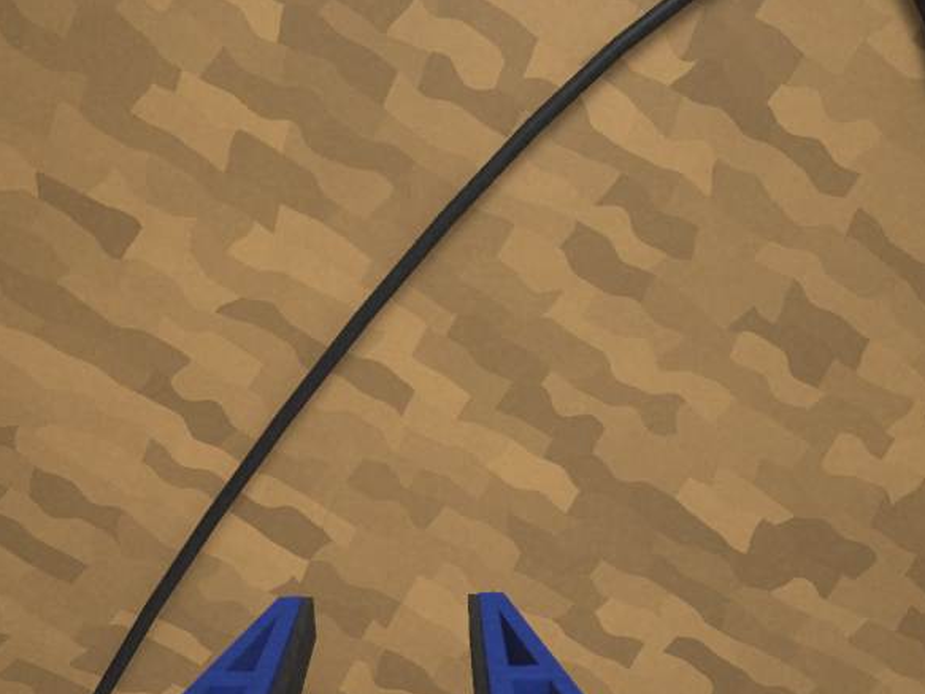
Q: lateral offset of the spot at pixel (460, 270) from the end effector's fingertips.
Right by 16 millimeters
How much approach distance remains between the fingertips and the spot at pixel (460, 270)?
75 millimeters
